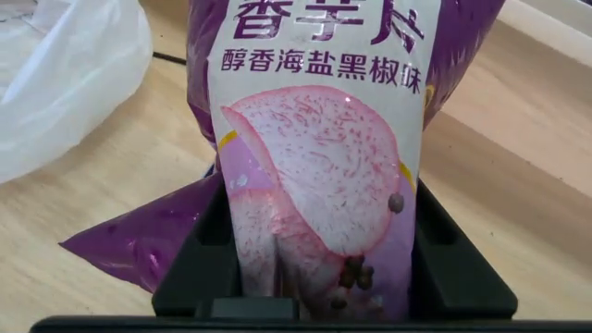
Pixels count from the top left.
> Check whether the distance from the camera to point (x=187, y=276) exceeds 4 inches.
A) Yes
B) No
B) No
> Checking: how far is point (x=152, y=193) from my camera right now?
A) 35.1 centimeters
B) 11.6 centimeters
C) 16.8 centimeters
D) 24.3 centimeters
D) 24.3 centimeters
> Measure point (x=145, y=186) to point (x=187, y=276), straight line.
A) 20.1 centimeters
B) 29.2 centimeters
A) 20.1 centimeters
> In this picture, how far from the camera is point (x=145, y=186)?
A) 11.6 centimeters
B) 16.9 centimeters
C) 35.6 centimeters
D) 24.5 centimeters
D) 24.5 centimeters
